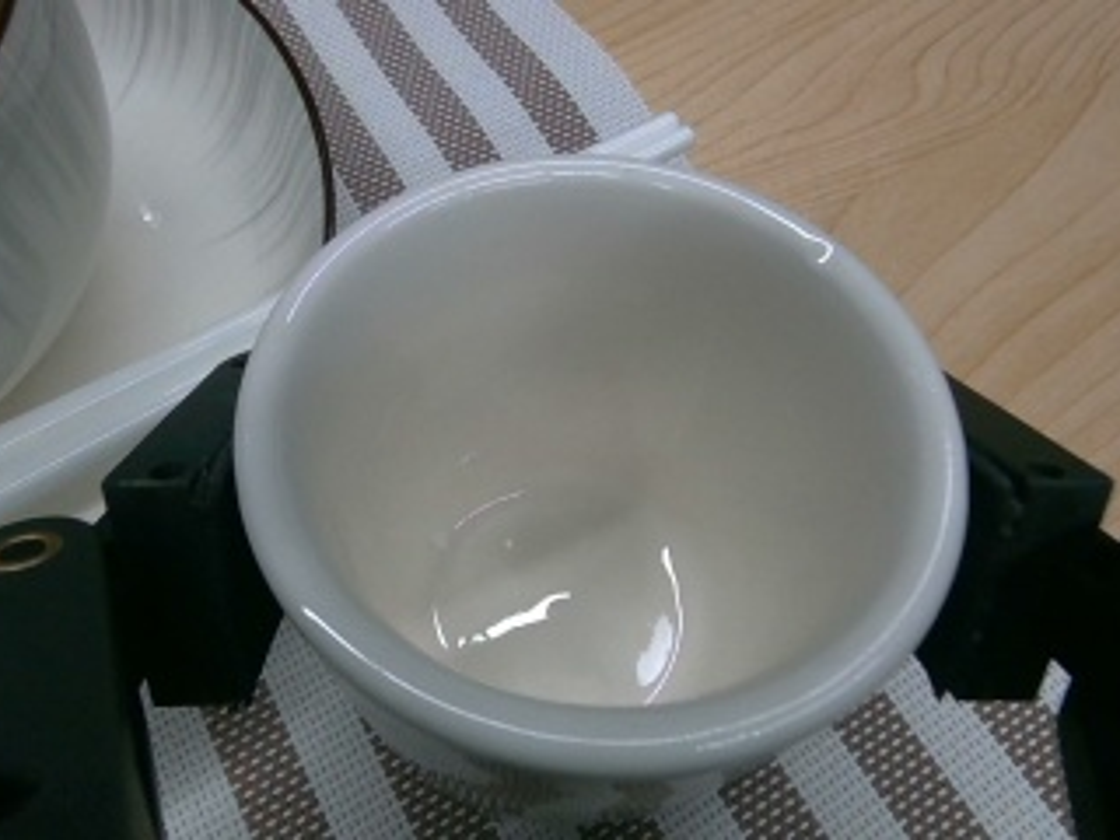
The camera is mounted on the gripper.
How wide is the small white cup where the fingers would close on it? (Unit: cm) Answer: 7.2
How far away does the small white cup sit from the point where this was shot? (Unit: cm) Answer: 12.0
